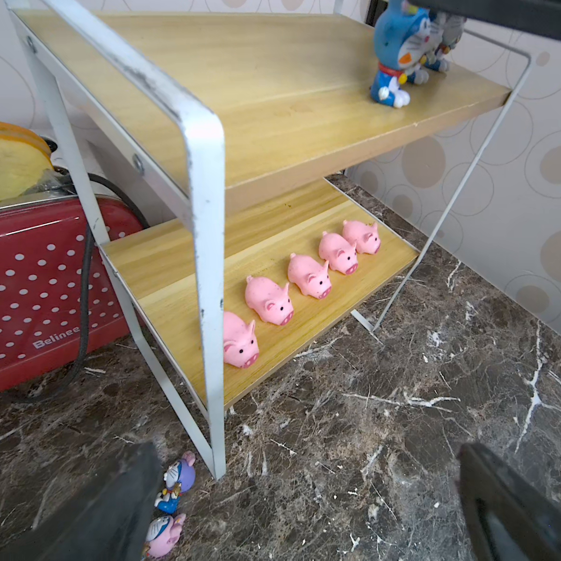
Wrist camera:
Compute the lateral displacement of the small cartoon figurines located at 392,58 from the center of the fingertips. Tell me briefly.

Should be 45 mm to the right.

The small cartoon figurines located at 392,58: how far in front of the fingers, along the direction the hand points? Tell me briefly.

The small cartoon figurines located at 392,58: 134 mm.

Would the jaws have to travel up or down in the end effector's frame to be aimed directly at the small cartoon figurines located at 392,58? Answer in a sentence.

Shift up.

